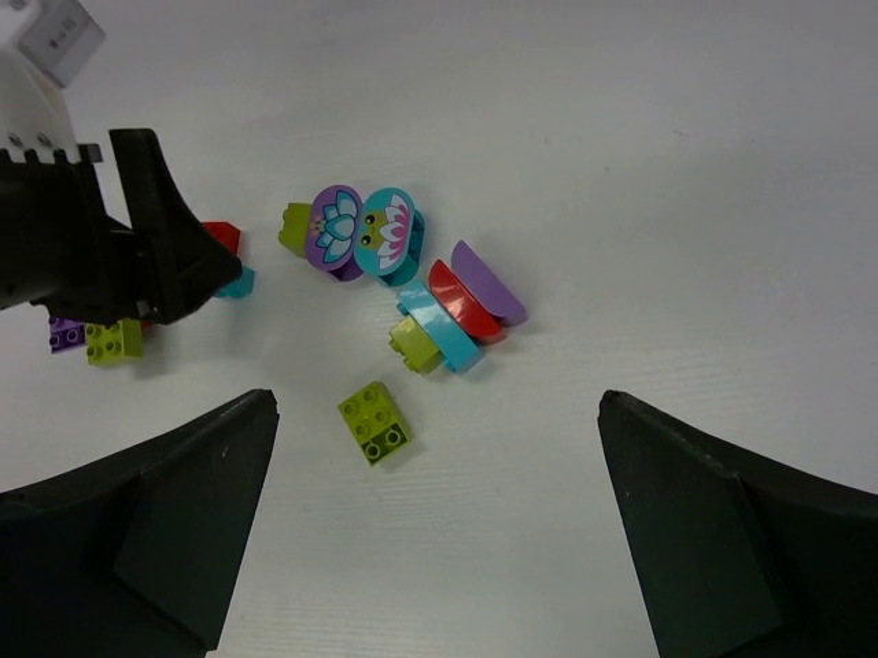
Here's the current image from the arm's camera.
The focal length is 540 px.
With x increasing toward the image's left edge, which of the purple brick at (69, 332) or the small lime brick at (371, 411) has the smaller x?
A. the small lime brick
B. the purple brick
A.

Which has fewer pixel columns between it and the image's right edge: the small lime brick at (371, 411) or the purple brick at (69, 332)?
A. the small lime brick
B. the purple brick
A.

